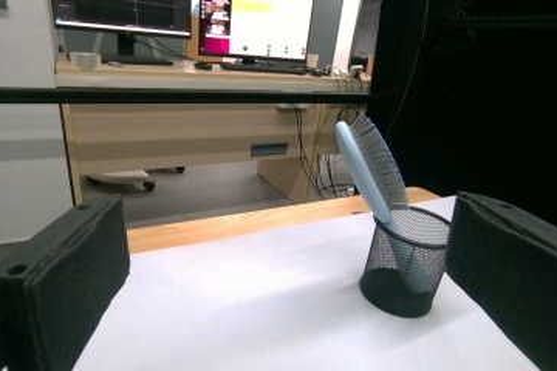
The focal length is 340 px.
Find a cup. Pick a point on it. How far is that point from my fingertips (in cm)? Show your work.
Where the fingertips would meet: pixel (280, 207), depth ≈ 11.4 cm
Cup: pixel (404, 260), depth ≈ 34.6 cm
Forward = object depth − fingertip depth = 34.6 − 11.4 = 23.2 cm
Right of the fingertips ≈ 14.9 cm
Down from the fingertips ≈ 7.0 cm
Distance = √(forward² + right² + down²) = √(23.2² + 14.9² + 7.0²) = 28.4 cm
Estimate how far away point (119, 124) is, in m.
1.36
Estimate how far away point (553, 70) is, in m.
1.11
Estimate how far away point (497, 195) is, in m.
1.33
